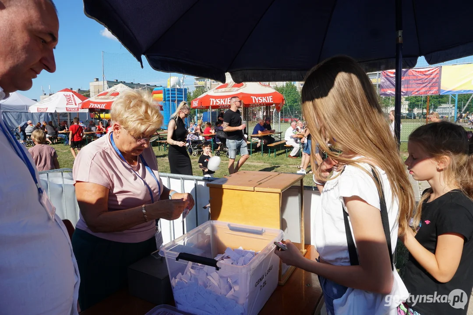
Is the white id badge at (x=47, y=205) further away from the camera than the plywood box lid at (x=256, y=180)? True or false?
false
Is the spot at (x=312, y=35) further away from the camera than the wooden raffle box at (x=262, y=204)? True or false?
true
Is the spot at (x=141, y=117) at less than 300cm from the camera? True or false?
true
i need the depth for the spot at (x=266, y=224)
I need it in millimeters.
About 1323mm from the camera.
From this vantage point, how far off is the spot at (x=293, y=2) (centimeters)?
Depth: 170.7cm.
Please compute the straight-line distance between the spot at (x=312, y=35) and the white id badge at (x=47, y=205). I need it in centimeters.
~160.3cm
